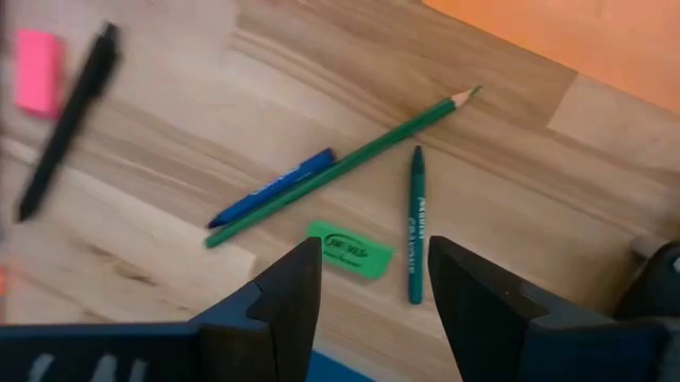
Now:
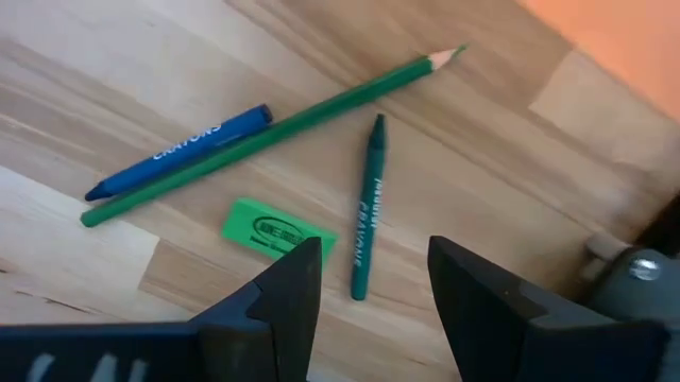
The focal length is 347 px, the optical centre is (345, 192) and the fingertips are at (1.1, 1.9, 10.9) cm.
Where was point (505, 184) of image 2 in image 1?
[537, 195]
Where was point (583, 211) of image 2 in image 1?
[623, 216]
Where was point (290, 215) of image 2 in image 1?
[354, 233]
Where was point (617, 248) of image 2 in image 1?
[658, 246]
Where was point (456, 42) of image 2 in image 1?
[474, 85]
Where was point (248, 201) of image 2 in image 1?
[321, 223]
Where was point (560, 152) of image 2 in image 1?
[585, 162]
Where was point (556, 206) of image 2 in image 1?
[594, 213]
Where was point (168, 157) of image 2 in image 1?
[262, 193]
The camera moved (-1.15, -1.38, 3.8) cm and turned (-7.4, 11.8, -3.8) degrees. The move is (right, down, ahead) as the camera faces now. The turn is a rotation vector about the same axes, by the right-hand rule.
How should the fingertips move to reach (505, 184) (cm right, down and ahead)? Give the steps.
Same point in image 1: (537, 195)
Lens distortion: small
Corrected for the turn = (537, 195) rotated by (7.4, -11.8, 3.8) degrees = (454, 161)
Shift in x = 454 − 505 = -51 px
Pixels from centre = 454 − 345 = 109 px
Depth = (focal length × move right − pixels from centre × move ahead) / shift = (347 × (-1.15) − 109 × 3.8) / (-51) = (-399.05 − 414.2) / (-51) = -813.25 / (-51) = 15.9 cm
Right of the camera = (x − centre x) × depth / focal length = (505 − 345) × 15.9 / 347 = 7.3 cm
Down from the camera = (y − centre y) × depth / focal length = (184 − 192) × 15.9 / 347 = -0.4 cm
From the fingertips = (right, down, depth) − fingertips = (7.3, -0.4, 15.9) − (1.1, 1.9, 10.9) = (6.2, -2.3, 5.0) cm
Between the fingers? no
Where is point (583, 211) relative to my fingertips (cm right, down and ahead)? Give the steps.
Same point in image 1: (623, 216)
Lens distortion: small
Corrected for the turn = (623, 216) rotated by (7.4, -11.8, 3.8) degrees = (520, 185)
Shift in x = 520 − 583 = -63 px
Pixels from centre = 520 − 345 = 175 px
Depth = (focal length × move right − pixels from centre × move ahead) / shift = (347 × (-1.15) − 175 × 3.8) / (-63) = (-399.05 − 665) / (-63) = -1064.05 / (-63) = 16.9 cm
Right of the camera ≈ 11.8 cm
Down from the camera ≈ 1.0 cm
From the fingertips = (right, down, depth) − fingertips = (11.8, 1.0, 16.9) − (1.1, 1.9, 10.9) = (10.7, -0.9, 6.0) cm
Between the fingers? no
